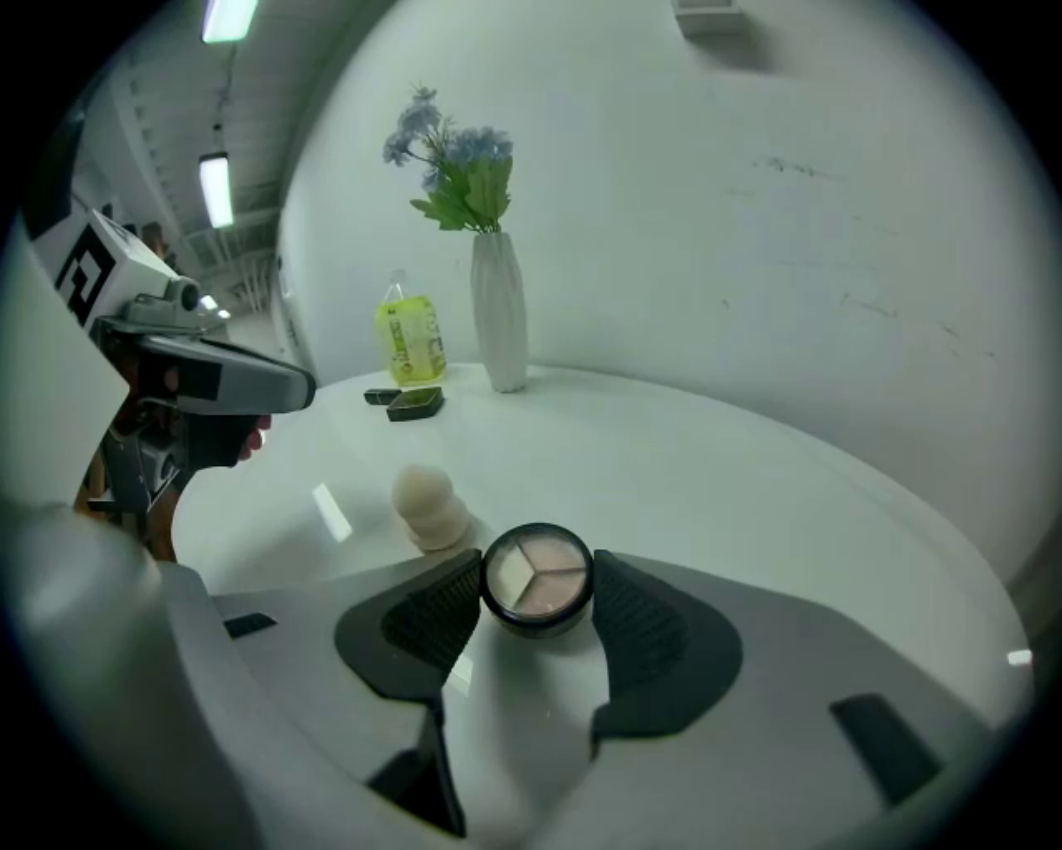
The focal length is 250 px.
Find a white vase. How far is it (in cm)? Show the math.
Pixel: (500, 307)
Opposite edges: (475, 315), (525, 309)
Apparent size = sqrt((525 - 475)^2 + (315 - 309)^2) = 50 px
True size: about 6.4 cm
Depth = focal length * true size / apparent size = 250 * 6.4 / 50 = 32.0 cm
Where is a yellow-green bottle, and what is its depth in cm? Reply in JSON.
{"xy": [407, 326], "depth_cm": 37.0}
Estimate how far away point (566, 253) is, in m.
0.35
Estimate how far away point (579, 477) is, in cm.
19.9
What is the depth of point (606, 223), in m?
0.29
